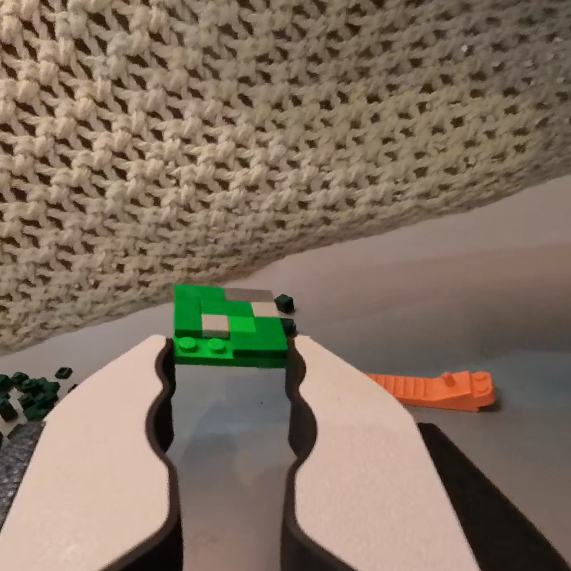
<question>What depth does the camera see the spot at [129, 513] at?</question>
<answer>65 mm</answer>
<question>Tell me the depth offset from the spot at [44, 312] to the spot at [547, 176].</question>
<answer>39 mm</answer>
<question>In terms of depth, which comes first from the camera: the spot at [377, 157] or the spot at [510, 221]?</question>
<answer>The spot at [377, 157]</answer>
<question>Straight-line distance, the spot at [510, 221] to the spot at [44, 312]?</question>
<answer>336 mm</answer>
